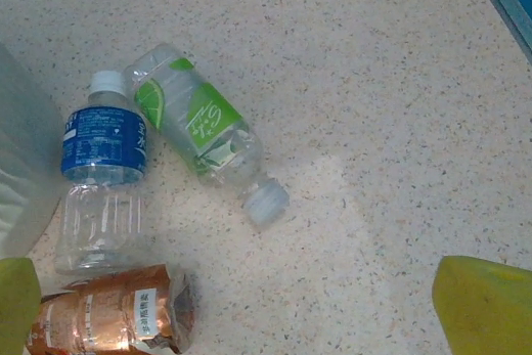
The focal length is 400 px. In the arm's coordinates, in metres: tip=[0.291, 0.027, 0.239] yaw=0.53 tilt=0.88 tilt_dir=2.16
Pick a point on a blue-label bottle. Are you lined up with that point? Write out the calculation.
Blue-label bottle: pixel (104, 177)
Going straight down, the gripper lands at: (256, 298)
Offset right in the image ≈ -0.104 m
Offset up in the image ≈ 0.081 m
Image right, in the arm's axes = (cos(yaw), sin(yaw)) = (cos(0.53), sin(0.53)) = (0.863, 0.506)
Image up, in the arm's axes = (-sin(yaw), cos(yaw)) = (-0.506, 0.863)
Move = offset right × image right + offset up × image up = -0.104 × (0.863, 0.506) + 0.081 × (-0.506, 0.863) = (-0.131, 0.017) m
Target = tip + move = (0.291, 0.027) + (-0.131, 0.017) = (0.160, 0.044) m
Length of the move = √((-0.131)² + 0.017²) = 0.132 m
Lined up (within 0.02 m)? 0.132 ≥ 0.02, so no
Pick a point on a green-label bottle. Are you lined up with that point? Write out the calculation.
Green-label bottle: pixel (201, 125)
Going straight down, the gripper lands at: (256, 298)
Offset right in the image ≈ -0.035 m
Offset up in the image ≈ 0.117 m
Image right, in the arm's axes = (cos(yaw), sin(yaw)) = (cos(0.53), sin(0.53)) = (0.863, 0.506)
Image up, in the arm's axes = (-sin(yaw), cos(yaw)) = (-0.506, 0.863)
Move = offset right × image right + offset up × image up = -0.035 × (0.863, 0.506) + 0.117 × (-0.506, 0.863) = (-0.089, 0.083) m
Target = tip + move = (0.291, 0.027) + (-0.089, 0.083) = (0.202, 0.110) m
Length of the move = √((-0.089)² + 0.083²) = 0.122 m
Lined up (within 0.02 m)? 0.122 ≥ 0.02, so no
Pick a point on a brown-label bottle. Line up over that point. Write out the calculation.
Brown-label bottle: pixel (109, 325)
Going straight down, the gripper lands at: (256, 298)
Offset right in the image ≈ -0.089 m
Offset up in the image ≈ -0.016 m
Image right, in the arm's axes = (cos(yaw), sin(yaw)) = (cos(0.53), sin(0.53)) = (0.863, 0.506)
Image up, in the arm's axes = (-sin(yaw), cos(yaw)) = (-0.506, 0.863)
Move = offset right × image right + offset up × image up = -0.089 × (0.863, 0.506) + (-0.016) × (-0.506, 0.863) = (-0.069, -0.059) m
Target = tip + move = (0.291, 0.027) + (-0.069, -0.059) = (0.222, -0.032) m
Length of the move = √((-0.069)² + (-0.059)²) = 0.091 m
Lined up before the move (within 0.02 m)? 0.091 ≥ 0.02, so no
